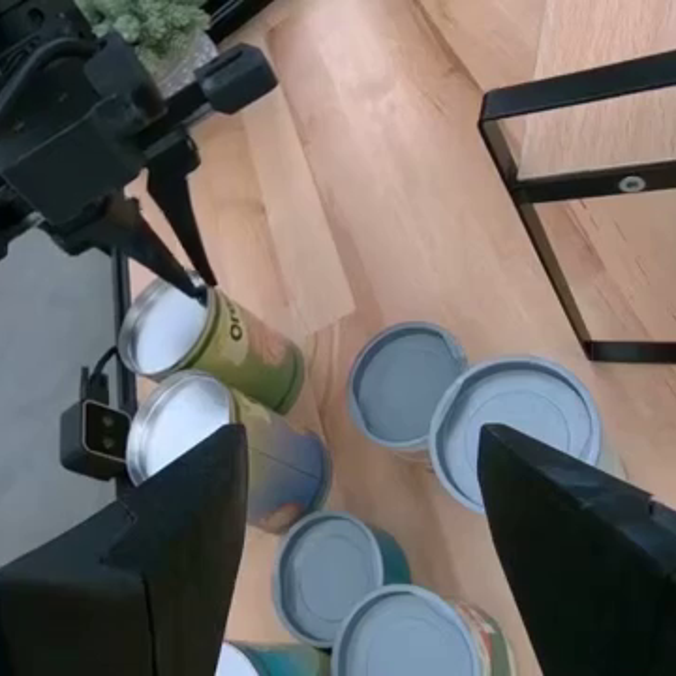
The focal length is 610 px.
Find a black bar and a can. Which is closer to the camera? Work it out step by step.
Black bar: at (633, 77), depth ≈ 15.3 cm
Can: at (179, 335), depth ≈ 33.5 cm
Compare the depths: 15.3 < 33.5
Closer: black bar
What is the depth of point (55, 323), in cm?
210.8
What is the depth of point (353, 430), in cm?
36.6
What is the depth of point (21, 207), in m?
0.294
